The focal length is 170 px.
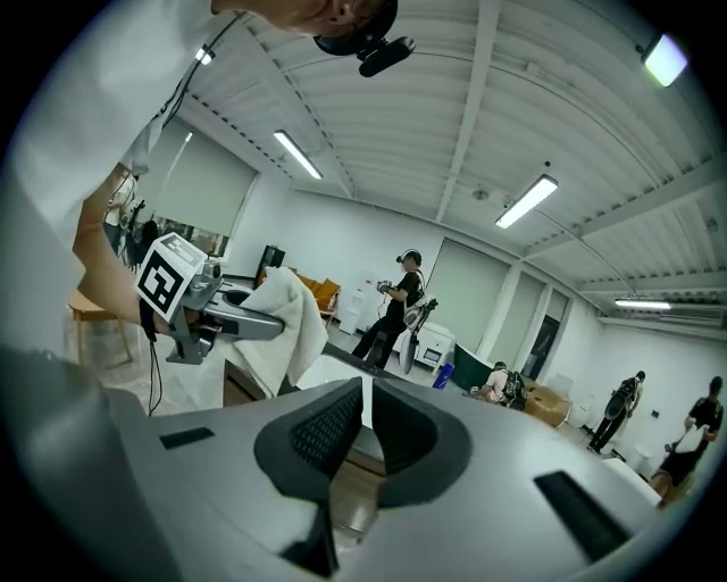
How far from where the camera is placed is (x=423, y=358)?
3284 millimetres

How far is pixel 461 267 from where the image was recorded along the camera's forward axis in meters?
3.67

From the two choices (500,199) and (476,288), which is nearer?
(500,199)

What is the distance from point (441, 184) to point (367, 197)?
1.89 metres

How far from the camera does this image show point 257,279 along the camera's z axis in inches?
169.68

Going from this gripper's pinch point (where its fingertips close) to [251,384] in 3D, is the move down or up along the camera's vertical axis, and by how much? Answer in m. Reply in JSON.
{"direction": "down", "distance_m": 0.238}

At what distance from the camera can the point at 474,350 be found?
3.63 m

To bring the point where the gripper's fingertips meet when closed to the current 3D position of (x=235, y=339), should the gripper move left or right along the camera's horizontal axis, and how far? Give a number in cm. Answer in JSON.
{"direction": "left", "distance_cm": 17.3}

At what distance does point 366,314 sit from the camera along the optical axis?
13.196ft

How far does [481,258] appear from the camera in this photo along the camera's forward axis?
11.685 feet

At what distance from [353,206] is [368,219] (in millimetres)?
560

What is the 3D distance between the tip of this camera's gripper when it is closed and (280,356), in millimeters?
183

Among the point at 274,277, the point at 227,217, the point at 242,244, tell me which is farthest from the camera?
the point at 242,244

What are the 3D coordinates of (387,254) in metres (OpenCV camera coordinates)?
(0.541, -0.884, 3.898)

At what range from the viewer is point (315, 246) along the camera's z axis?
4263 mm

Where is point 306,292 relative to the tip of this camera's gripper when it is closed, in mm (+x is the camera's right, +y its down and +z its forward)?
(-81, -52, 143)

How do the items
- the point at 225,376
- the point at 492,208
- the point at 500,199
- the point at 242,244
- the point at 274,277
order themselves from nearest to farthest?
the point at 274,277 → the point at 225,376 → the point at 500,199 → the point at 492,208 → the point at 242,244

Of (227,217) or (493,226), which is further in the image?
(227,217)

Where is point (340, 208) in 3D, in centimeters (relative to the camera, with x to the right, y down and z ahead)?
(-63.2, -215.4, 412.5)

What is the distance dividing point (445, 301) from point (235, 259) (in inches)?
213.38

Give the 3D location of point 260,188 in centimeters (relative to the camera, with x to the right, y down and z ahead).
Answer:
(-265.1, -265.0, 356.8)

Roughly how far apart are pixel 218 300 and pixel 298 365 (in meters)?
0.15

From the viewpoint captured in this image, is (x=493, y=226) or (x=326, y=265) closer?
(x=493, y=226)

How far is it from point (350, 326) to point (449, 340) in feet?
7.01

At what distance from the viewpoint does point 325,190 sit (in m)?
4.05

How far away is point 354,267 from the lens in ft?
13.30

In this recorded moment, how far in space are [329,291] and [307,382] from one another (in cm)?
319.5
